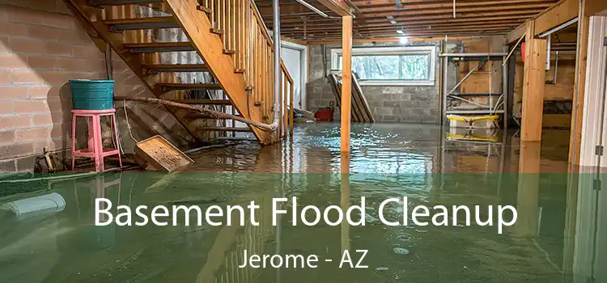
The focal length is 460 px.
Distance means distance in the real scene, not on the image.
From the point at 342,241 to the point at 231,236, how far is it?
2.18 feet

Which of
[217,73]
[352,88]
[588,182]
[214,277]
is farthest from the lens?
[352,88]

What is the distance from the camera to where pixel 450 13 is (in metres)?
7.84

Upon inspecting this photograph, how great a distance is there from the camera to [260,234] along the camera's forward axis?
9.05 feet

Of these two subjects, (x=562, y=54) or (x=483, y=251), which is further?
(x=562, y=54)

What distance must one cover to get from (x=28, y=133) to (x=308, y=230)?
338 centimetres

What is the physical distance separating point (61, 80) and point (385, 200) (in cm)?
369

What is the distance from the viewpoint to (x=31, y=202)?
335 cm

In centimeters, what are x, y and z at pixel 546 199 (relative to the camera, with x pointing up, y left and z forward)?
(-46, -195, 366)

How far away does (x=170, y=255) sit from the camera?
240 cm

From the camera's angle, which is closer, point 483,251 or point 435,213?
point 483,251

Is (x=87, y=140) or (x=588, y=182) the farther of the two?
(x=87, y=140)

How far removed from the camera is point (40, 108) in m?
4.72

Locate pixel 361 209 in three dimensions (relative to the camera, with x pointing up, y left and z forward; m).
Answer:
(-0.50, -0.42, 3.31)

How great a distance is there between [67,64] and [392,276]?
4391 millimetres

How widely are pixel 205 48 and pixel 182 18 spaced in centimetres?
53

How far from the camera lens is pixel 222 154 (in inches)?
247

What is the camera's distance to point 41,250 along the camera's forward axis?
2.48 meters

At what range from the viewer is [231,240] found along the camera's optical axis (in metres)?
2.64

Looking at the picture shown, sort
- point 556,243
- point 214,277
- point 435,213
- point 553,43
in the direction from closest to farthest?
point 214,277
point 556,243
point 435,213
point 553,43

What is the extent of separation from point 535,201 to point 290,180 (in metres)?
2.10

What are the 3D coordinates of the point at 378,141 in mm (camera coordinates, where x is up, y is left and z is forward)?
(7, -1293, 7891)

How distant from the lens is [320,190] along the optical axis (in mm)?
3932
